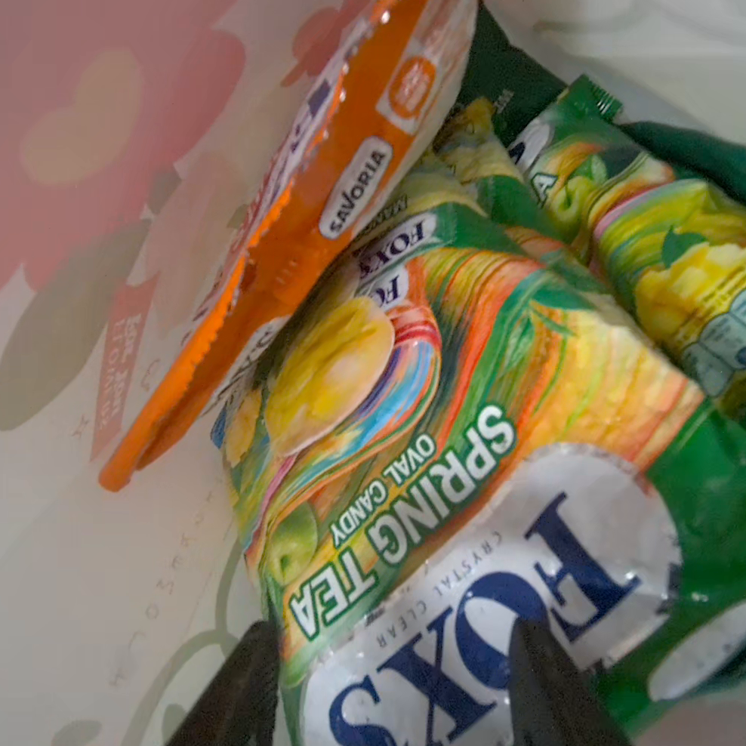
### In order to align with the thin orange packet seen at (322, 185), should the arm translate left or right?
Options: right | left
left

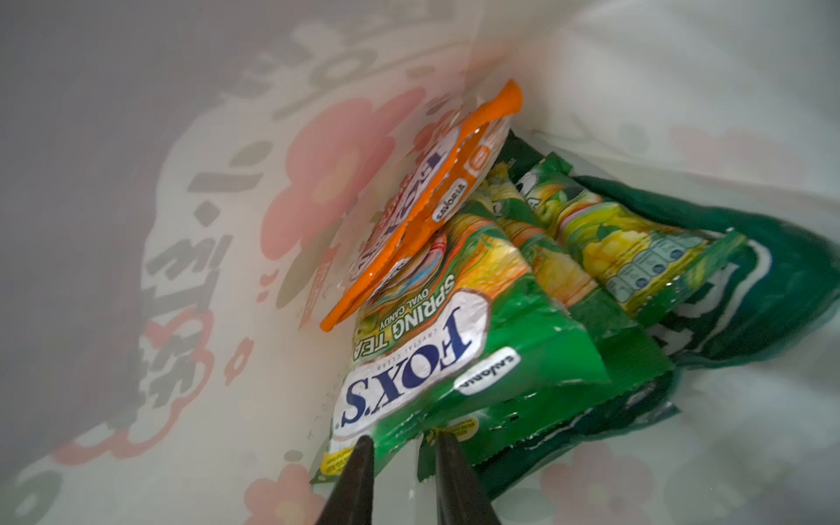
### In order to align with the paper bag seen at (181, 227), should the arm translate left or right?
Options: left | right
left

